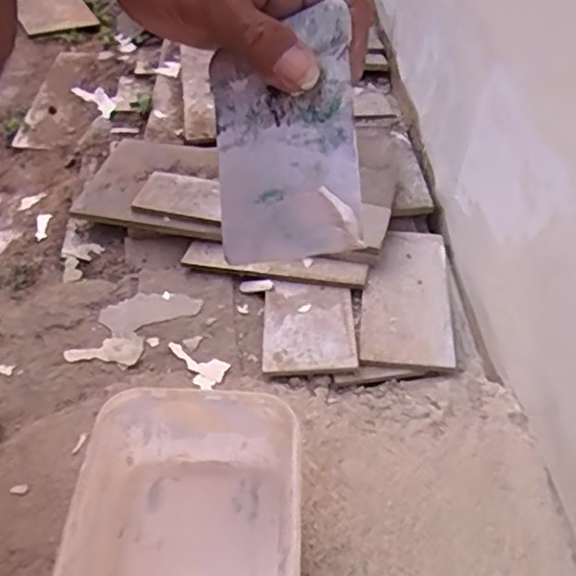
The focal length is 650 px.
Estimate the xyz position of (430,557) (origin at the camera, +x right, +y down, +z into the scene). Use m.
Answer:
(0.100, 0.189, 0.465)

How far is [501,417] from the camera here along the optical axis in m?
0.546

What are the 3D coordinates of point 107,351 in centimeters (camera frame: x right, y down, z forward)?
(-17.3, 6.1, 62.8)

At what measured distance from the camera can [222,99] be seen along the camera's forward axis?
318 mm

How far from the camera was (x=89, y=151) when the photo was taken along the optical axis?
887 mm

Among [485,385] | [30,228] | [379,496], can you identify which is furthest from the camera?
[30,228]

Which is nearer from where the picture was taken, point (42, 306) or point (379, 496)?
point (379, 496)

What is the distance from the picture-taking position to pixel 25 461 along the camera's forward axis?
0.520 meters

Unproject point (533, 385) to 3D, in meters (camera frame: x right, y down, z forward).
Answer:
(0.200, 0.079, 0.537)

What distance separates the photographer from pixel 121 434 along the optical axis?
1.529 ft

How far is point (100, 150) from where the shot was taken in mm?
888

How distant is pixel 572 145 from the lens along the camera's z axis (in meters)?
0.485

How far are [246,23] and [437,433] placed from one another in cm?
38.1

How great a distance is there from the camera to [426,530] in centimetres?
47.8

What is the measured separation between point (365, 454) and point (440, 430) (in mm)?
68

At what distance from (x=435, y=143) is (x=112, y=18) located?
0.808 meters

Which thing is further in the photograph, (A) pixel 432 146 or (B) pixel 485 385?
(A) pixel 432 146

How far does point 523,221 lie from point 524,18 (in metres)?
0.213

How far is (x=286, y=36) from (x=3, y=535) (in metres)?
0.394

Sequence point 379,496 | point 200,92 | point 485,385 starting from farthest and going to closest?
1. point 200,92
2. point 485,385
3. point 379,496

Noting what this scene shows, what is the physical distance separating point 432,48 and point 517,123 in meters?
0.275

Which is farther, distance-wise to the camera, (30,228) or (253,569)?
(30,228)

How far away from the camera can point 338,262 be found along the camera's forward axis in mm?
681
